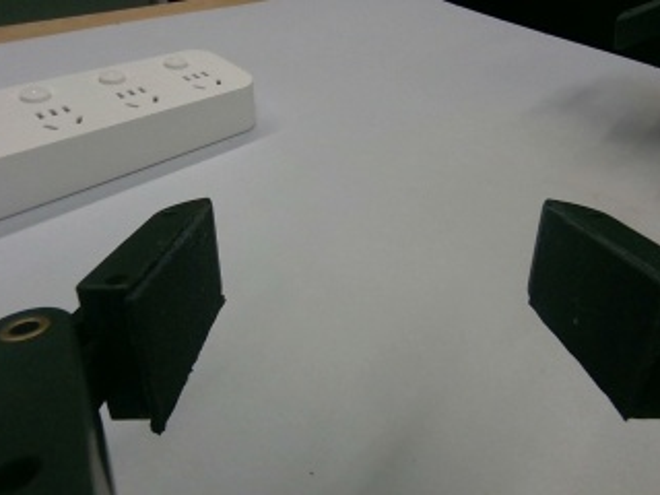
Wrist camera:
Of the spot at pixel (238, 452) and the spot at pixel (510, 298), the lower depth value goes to the spot at pixel (238, 452).
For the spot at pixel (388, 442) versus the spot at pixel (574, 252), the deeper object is the spot at pixel (388, 442).
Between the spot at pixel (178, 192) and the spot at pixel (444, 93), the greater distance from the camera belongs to the spot at pixel (444, 93).
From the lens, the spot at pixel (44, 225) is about 22.0 centimeters away.
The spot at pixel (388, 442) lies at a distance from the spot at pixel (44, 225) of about 18.8 centimeters.
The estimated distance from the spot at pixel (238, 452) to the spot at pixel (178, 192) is 14.9 centimeters.
